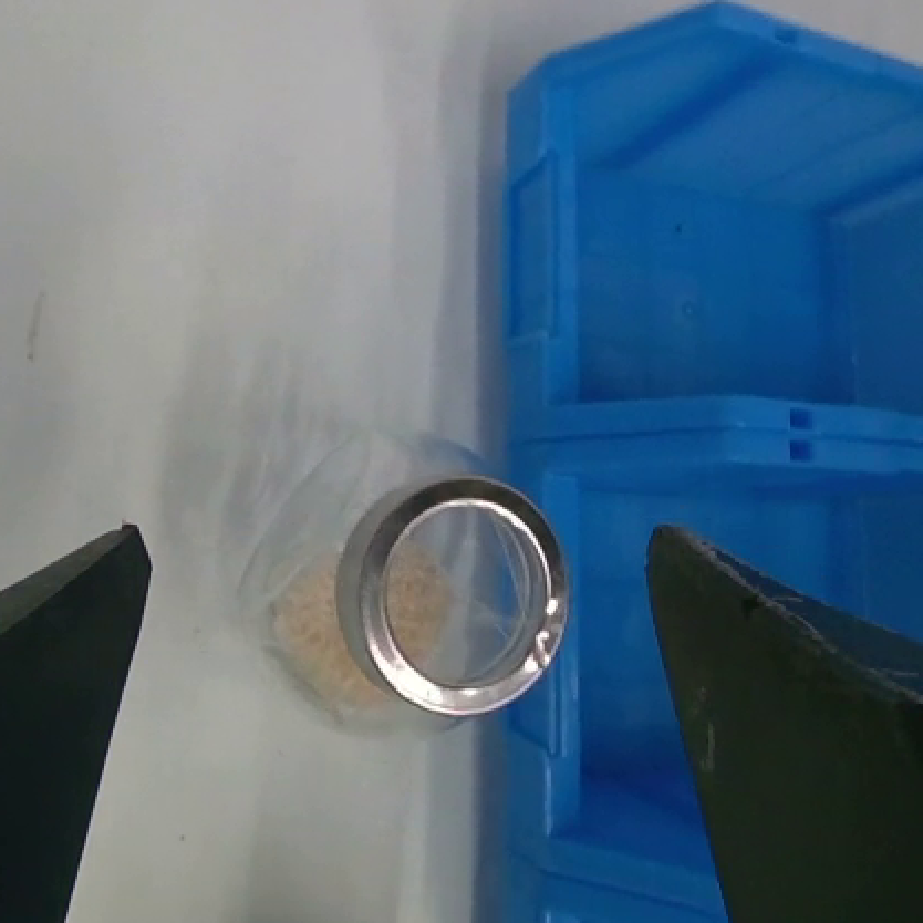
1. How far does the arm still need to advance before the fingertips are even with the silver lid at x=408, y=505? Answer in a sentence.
Ignoring sideways offset, the silver lid is ahead of the fingertips along the approach axis by 59 mm.
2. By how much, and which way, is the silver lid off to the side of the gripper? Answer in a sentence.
The arm's lateral step to align the jaws with the silver lid is 3 mm right.
